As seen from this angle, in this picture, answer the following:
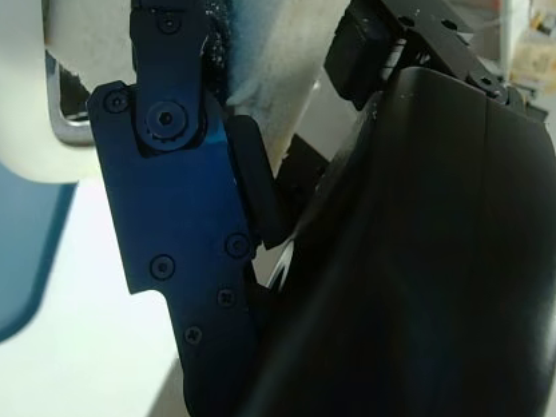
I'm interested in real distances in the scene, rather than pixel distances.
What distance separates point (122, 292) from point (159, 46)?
18.46 inches

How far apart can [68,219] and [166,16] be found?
0.36 meters

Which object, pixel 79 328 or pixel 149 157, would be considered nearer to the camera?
pixel 149 157

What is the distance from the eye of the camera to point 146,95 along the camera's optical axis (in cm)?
7.2

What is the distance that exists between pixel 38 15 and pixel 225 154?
0.10 metres

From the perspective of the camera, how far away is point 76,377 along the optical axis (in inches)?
20.12

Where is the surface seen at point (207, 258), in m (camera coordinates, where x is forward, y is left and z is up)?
(0.075, 0.013, -0.009)

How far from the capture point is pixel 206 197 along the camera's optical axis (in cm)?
7.5

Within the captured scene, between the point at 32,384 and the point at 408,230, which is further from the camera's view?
the point at 32,384

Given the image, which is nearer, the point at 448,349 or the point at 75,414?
the point at 448,349

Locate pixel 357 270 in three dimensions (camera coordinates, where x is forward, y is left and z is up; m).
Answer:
(0.058, -0.011, -0.009)

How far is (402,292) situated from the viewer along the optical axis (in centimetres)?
5.6

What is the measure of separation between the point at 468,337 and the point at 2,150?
173 millimetres

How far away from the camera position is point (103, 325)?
50.0 centimetres

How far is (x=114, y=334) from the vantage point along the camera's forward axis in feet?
1.72

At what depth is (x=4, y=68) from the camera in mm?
134

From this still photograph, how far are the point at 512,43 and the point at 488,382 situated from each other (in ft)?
6.30

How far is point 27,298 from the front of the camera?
39.3cm

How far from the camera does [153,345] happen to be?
607mm

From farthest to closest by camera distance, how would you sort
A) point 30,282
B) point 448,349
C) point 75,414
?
point 75,414 → point 30,282 → point 448,349

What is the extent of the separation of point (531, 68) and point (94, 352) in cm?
197.4

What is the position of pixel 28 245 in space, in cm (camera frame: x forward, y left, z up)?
(36.5, 22.3, -3.2)

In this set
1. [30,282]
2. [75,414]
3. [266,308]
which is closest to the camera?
[266,308]
